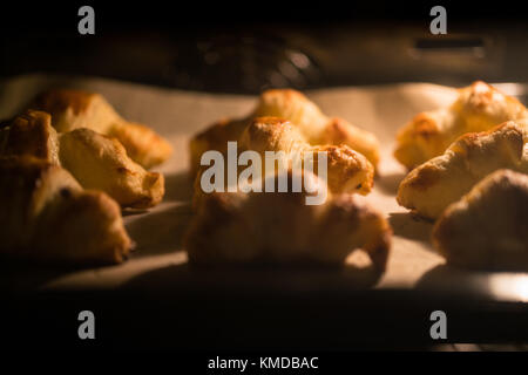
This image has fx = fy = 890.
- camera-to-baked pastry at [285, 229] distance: 0.487 metres
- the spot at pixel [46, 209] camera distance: 0.494 metres
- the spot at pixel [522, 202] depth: 0.486 metres
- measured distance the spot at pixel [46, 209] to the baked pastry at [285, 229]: 0.134 metres
